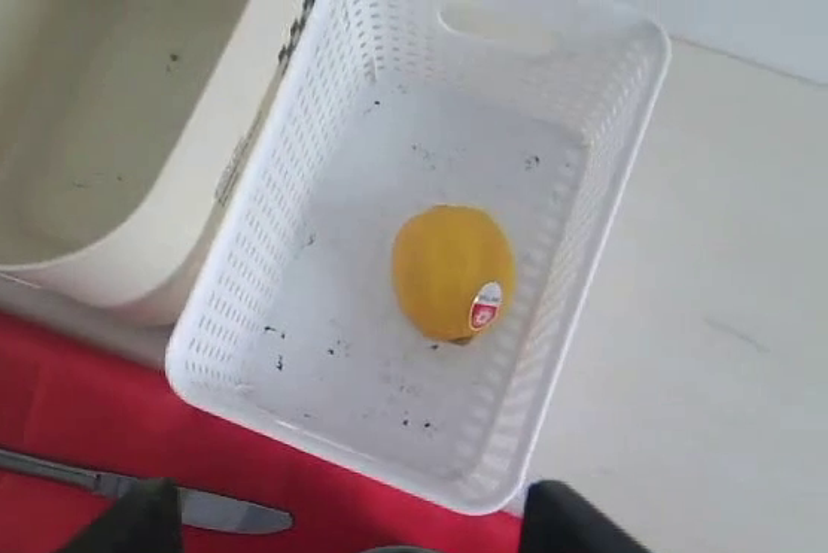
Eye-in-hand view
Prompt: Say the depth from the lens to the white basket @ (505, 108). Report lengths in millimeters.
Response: Maybe 390mm.

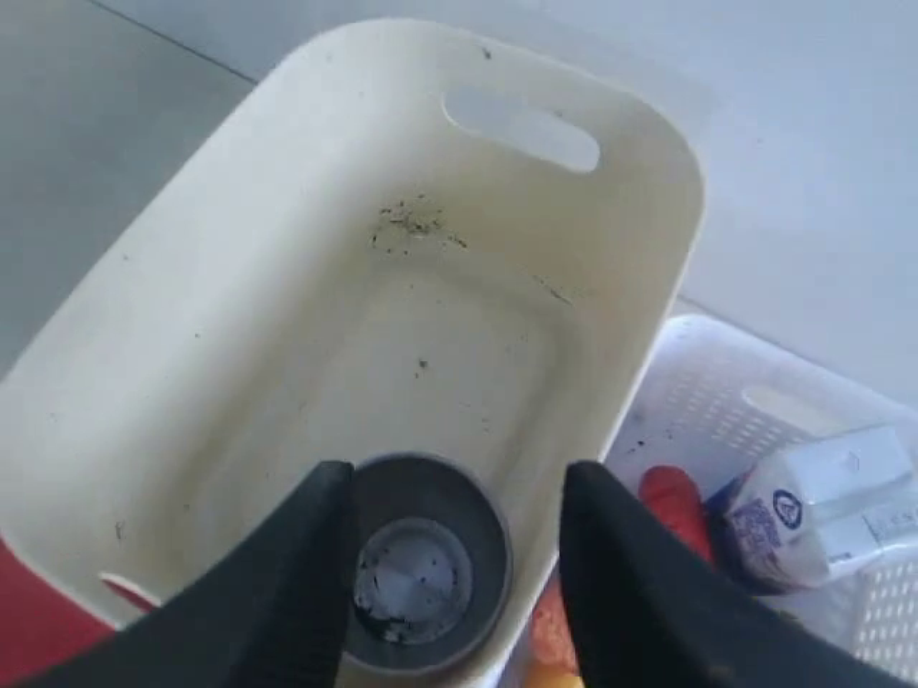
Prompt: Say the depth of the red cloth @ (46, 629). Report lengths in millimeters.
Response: Maybe 313mm.

